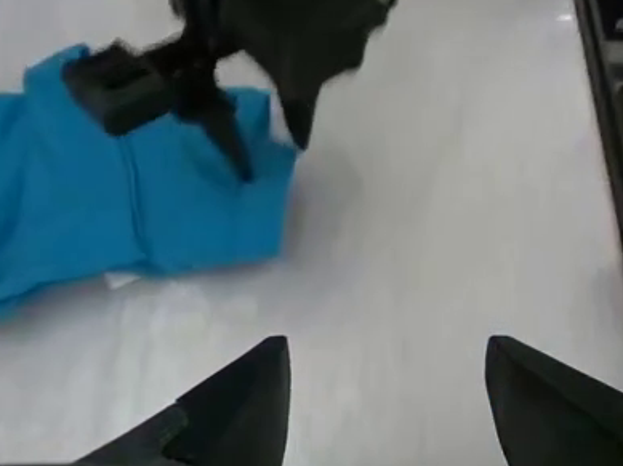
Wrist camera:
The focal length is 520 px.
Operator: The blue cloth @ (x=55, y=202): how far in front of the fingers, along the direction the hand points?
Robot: 24.0cm.
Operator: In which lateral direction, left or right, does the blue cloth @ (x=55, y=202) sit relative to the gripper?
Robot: Left.
